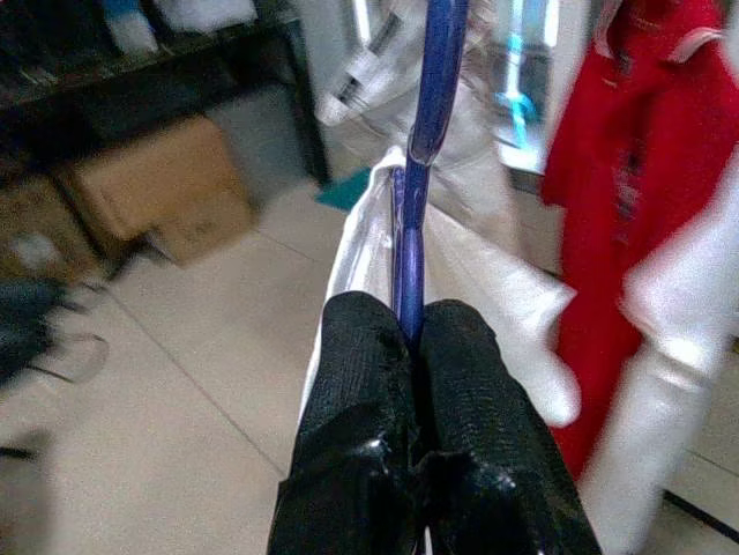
- Is point (435, 347) more distant from the camera than 4 cm? Return a boolean.
- True
- What's the depth to point (616, 259)? No need to be exact.
- 53 cm
- What's the depth of point (632, 209) in this frame? No need to be exact.
- 48 cm
- Please determine how far apart point (656, 81) and point (616, 259) are. No need to be exact.
- 19 cm
